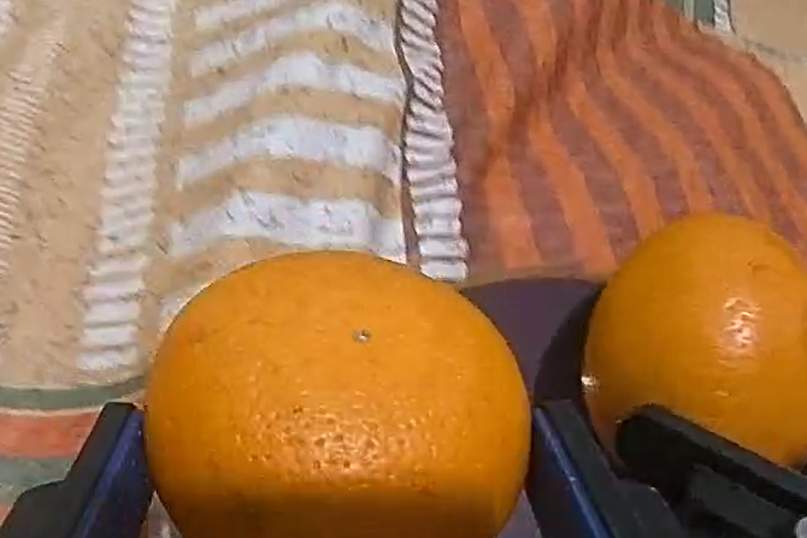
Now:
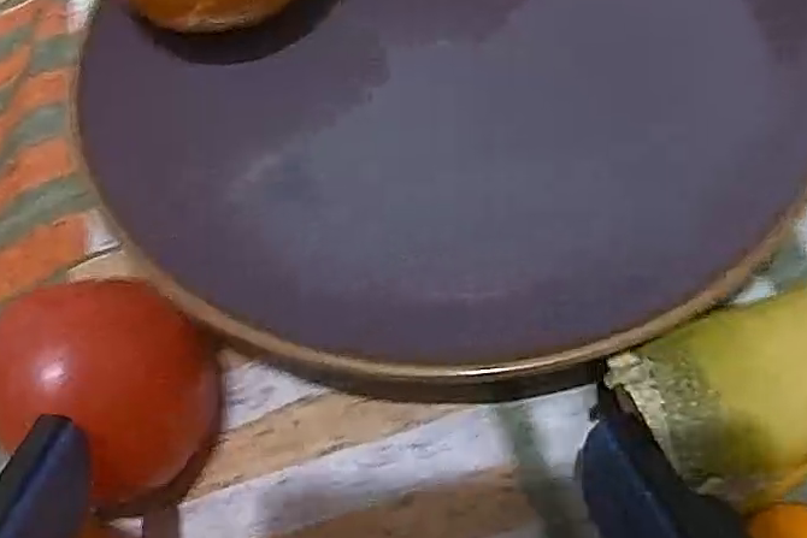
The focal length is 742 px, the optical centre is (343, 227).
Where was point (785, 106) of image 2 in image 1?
out of view
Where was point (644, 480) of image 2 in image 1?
on the gripper
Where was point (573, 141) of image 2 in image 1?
out of view
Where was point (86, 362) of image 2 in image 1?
out of view
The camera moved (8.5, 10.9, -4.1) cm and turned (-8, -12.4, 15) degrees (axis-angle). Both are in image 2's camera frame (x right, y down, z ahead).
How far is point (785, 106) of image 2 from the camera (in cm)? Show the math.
In image 1: out of view, so can't triangulate
Depth ≈ 13.9 cm
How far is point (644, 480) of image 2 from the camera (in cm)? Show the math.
In image 1: it moves with the camera, so can't triangulate
Depth ≈ 9.0 cm
